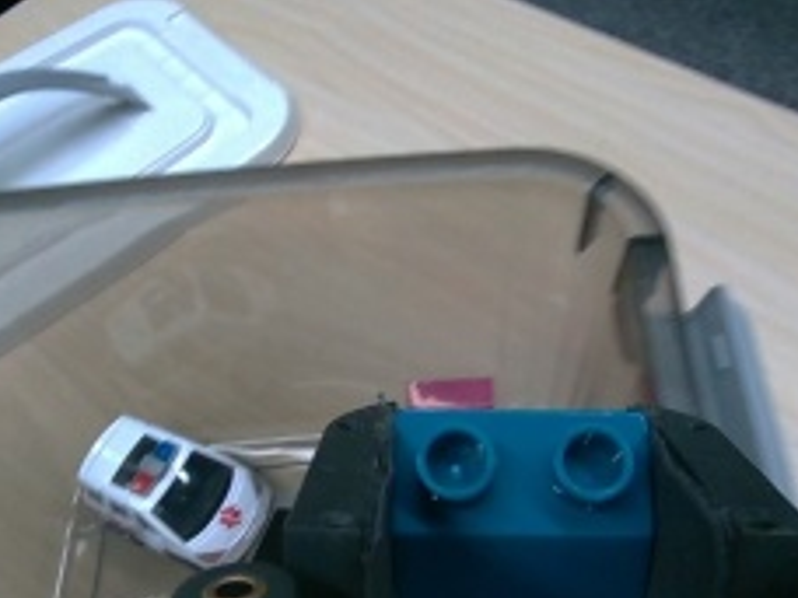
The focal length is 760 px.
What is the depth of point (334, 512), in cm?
7.5
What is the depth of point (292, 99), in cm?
40.8
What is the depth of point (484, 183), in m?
0.206
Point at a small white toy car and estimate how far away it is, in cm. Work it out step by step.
Location: (166, 487)
Edge pixels: (151, 542), (199, 445)
Apparent span = √((199 - 151)² + (542 - 445)²) = 108 px
Actual span ≈ 3.8 cm
Distance from the camera = focal length × actual span / apparent span = 760 × 3.8 / 108 = 26.7 cm
